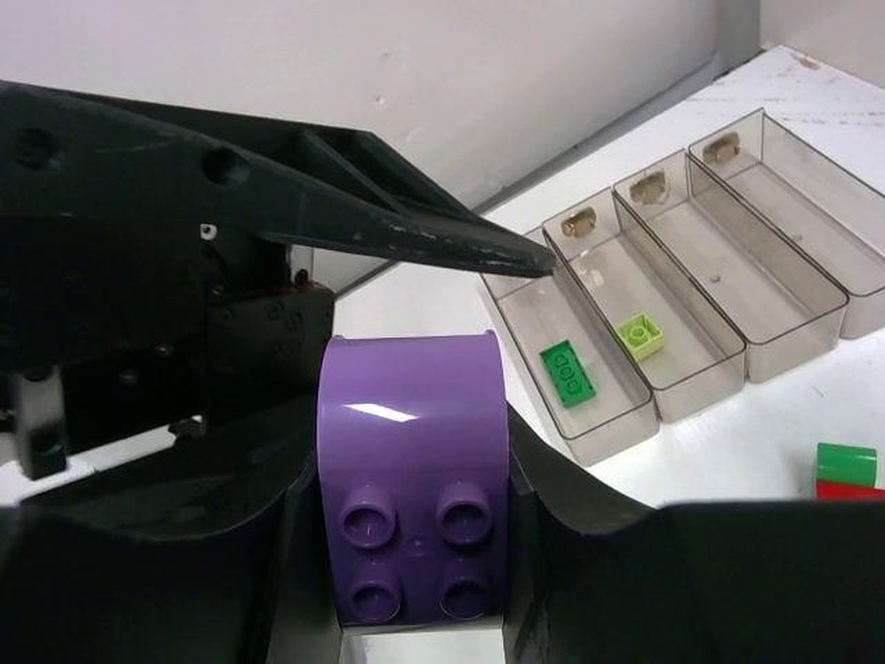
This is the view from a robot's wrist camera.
From the camera's view, to catch the green brick near (560, 360) before it topples sideways into the purple brick near (412, 408), put the support on its right or left side?

Left.

If a divider were set up midway between the purple brick near (412, 408) and the green brick near (560, 360), which compartment would the green brick near (560, 360) end up in, from the camera's view: right or left?

Right.

Is it correct to say that the green brick near (560, 360) sits farther from the camera than the purple brick near (412, 408)?

Yes.

